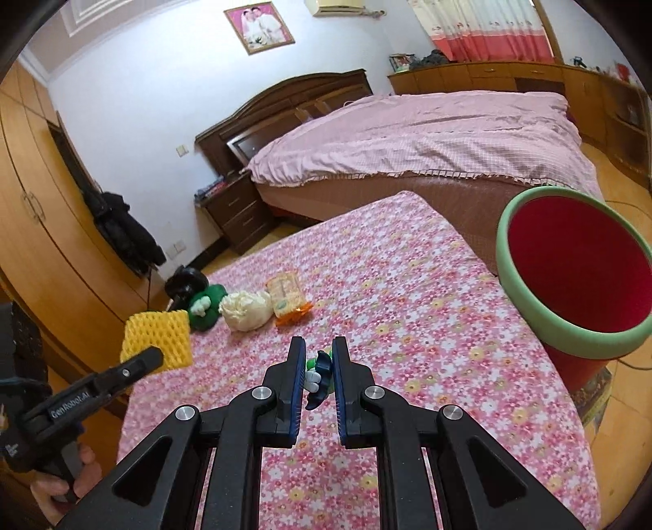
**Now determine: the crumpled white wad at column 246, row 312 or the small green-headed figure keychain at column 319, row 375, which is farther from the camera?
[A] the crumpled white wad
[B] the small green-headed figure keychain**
[A] the crumpled white wad

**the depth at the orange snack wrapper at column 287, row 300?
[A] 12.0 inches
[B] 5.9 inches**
[A] 12.0 inches

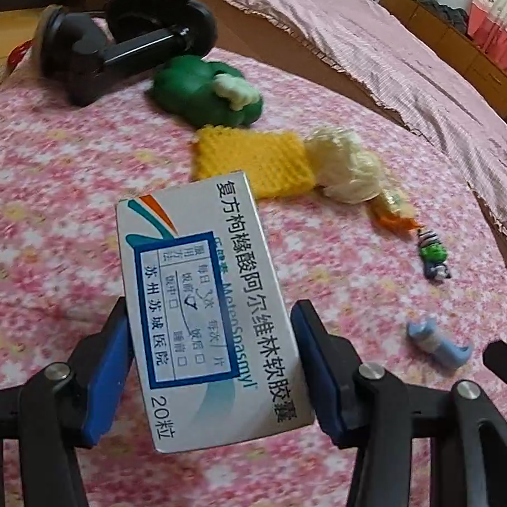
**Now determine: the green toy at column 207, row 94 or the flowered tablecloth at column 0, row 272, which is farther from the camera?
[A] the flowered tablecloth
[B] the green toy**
[B] the green toy

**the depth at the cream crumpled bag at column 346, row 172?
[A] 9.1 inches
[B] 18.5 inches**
[A] 9.1 inches

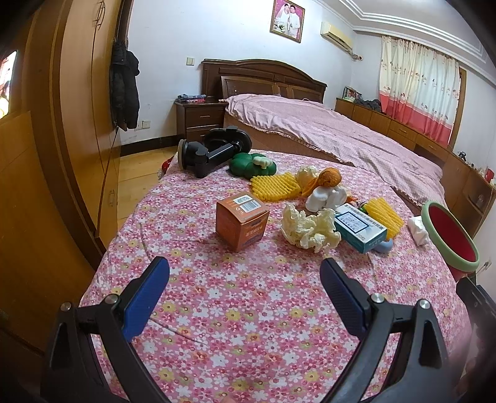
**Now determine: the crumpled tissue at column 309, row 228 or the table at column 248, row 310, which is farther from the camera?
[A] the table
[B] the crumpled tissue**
[B] the crumpled tissue

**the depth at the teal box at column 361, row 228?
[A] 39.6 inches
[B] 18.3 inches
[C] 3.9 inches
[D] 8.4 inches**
[D] 8.4 inches

